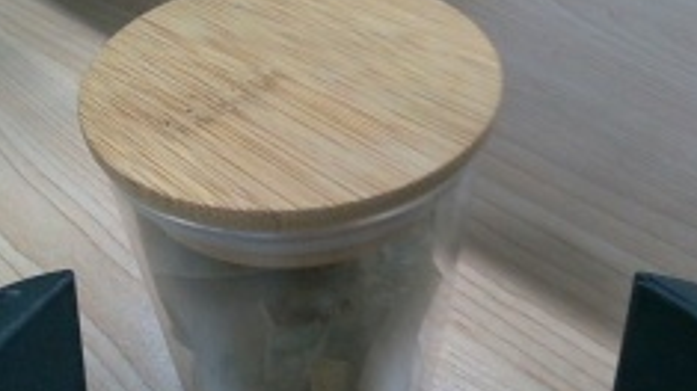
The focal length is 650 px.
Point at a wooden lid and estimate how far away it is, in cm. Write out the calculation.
Location: (292, 96)
Opposite edges: (81, 102), (496, 102)
Apparent size = 496 - 81 = 415 px
Real size ≈ 6.3 cm
Depth = focal length * real size / apparent size = 650 * 6.3 / 415 = 9.9 cm
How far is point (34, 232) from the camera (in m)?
0.205
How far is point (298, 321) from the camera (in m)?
0.105
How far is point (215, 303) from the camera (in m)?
0.106
